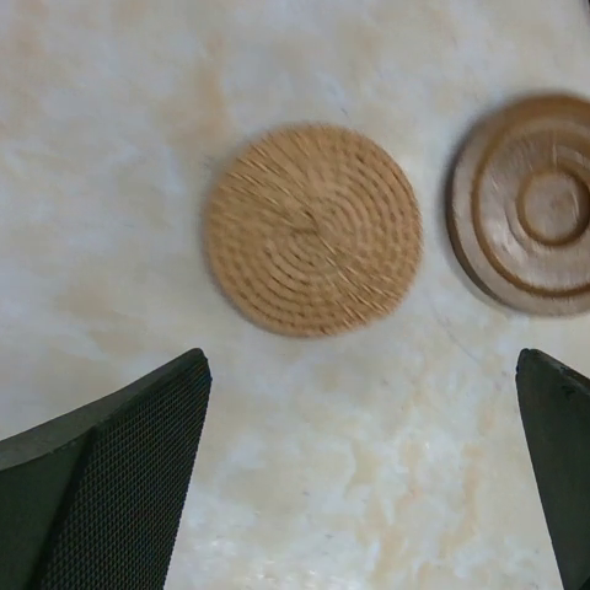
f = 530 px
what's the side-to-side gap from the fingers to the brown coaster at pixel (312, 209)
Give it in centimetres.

2.3 cm left

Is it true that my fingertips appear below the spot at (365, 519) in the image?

no

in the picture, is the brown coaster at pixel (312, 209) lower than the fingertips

no

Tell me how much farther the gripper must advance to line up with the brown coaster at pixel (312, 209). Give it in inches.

4.1 in

